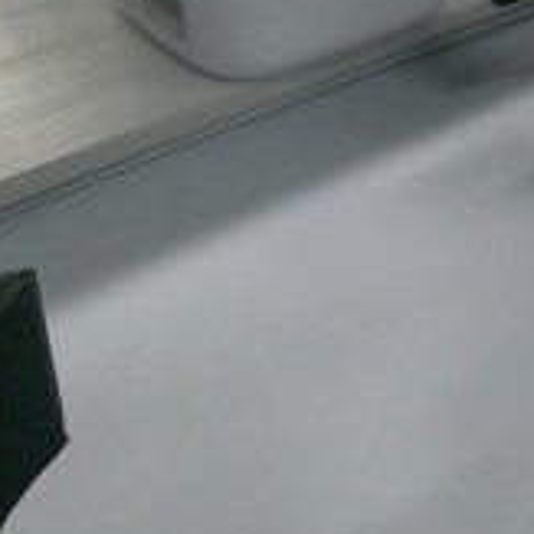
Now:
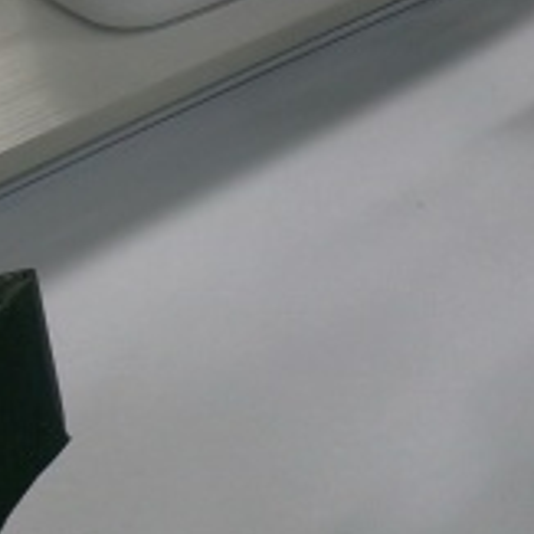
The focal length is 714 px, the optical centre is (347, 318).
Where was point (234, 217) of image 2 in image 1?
[283, 240]
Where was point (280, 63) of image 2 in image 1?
[333, 86]
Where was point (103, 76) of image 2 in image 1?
[162, 87]
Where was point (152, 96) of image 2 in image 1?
[209, 111]
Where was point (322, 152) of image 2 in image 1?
[372, 180]
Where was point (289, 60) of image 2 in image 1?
[343, 84]
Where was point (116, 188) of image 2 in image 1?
[167, 200]
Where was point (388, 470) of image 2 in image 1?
[427, 509]
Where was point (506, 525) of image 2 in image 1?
out of view
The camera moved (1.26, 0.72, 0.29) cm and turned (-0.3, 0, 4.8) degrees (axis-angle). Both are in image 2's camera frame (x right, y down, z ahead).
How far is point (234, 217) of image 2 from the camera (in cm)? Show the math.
In image 1: (283, 240)
Lens distortion: small
With the camera's turn undone = (283, 240) rotated by (0.3, 0, -4.8) degrees = (277, 242)
Disparity in x = 277 - 234 = 43 px
Pixels from centre = 277 - 347 = -70 px
Depth = (focal length · move right - pixels from centre · move ahead) / disparity = (714 · 1.26 - (-70) · 0.29) / 43 = (899.64 - (-20.3)) / 43 = 919.94 / 43 = 21.4 cm
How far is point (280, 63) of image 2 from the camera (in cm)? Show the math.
In image 1: (333, 86)
Lens distortion: small
With the camera's turn undone = (333, 86) rotated by (0.3, 0, -4.8) degrees = (313, 84)
Disparity in x = 313 - 280 = 33 px
Pixels from centre = 313 - 347 = -34 px
Depth = (focal length · move right - pixels from centre · move ahead) / disparity = (714 · 1.26 - (-34) · 0.29) / 33 = (899.64 - (-9.86)) / 33 = 909.5 / 33 = 27.6 cm
